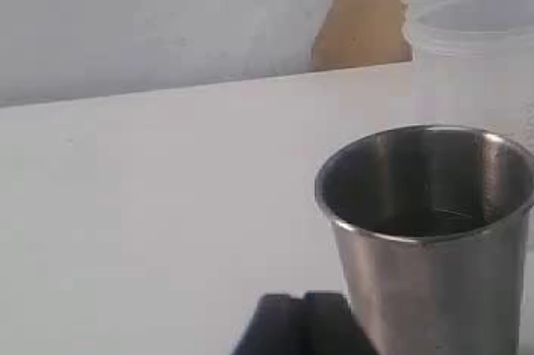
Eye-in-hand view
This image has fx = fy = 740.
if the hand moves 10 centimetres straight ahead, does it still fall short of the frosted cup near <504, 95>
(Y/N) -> Y.
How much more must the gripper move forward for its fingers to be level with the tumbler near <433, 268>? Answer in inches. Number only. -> 5.3
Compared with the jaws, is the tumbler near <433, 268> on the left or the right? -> right
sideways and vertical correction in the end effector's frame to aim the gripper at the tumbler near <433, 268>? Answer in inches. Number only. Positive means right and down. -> [+2.0, +2.7]
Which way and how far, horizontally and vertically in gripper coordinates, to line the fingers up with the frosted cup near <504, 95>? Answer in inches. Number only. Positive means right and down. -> [+4.6, +2.0]
